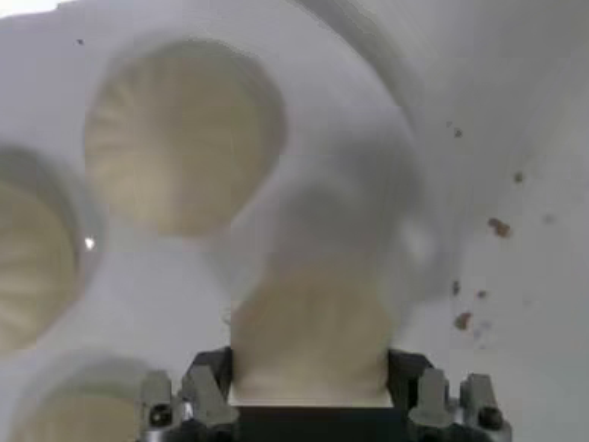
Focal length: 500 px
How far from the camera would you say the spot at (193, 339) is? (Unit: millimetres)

254 millimetres

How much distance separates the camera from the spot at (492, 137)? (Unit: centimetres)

27.5 centimetres

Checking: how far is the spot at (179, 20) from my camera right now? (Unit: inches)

8.7 inches

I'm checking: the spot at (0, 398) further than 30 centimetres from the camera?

no

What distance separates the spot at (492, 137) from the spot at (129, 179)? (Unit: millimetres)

190 millimetres

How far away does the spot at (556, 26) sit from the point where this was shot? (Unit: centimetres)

27.4 centimetres

